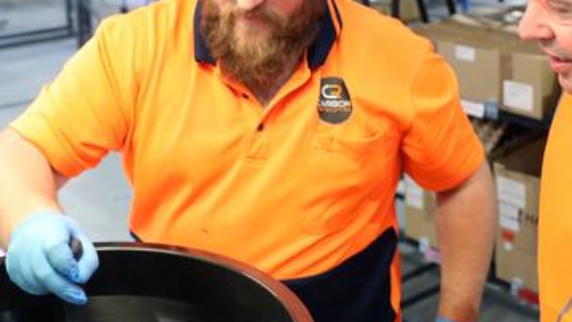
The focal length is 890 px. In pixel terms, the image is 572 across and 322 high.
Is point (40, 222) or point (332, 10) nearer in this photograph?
point (40, 222)

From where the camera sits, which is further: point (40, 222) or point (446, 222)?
point (446, 222)

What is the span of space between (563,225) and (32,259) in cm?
75

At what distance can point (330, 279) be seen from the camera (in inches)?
62.2

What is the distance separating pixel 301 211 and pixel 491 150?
1.92 meters

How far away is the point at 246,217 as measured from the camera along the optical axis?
1.54 metres

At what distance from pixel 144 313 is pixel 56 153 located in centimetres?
44

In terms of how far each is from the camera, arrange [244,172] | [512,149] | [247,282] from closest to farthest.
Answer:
[247,282] → [244,172] → [512,149]

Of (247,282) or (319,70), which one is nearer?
(247,282)

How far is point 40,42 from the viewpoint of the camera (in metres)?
8.64

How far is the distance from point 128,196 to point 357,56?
3.35m

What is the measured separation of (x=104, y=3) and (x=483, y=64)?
4.20 metres

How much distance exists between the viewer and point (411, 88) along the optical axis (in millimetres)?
1583

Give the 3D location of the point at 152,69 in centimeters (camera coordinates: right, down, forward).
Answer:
(-23, -16, 157)

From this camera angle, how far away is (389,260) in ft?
5.63

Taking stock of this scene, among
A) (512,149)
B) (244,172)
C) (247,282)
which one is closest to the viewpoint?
(247,282)

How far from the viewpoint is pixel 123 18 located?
164cm

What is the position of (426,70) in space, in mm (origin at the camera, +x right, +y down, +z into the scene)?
(257, -165, 1611)

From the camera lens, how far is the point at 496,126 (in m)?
3.39

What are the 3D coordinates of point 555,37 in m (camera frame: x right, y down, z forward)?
(0.35, -0.16, 1.13)

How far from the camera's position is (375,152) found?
1585 millimetres

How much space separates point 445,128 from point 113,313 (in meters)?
0.70

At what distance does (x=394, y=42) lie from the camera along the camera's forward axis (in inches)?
64.4
